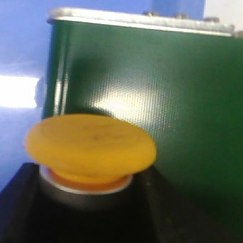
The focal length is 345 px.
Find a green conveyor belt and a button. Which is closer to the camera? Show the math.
Green conveyor belt: pixel (198, 157), depth ≈ 15.7 cm
Button: pixel (90, 145), depth ≈ 10.9 cm
Compare the depths: 10.9 < 15.7
Closer: button
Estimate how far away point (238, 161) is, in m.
0.16
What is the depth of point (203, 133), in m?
0.16
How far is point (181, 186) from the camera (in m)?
0.16
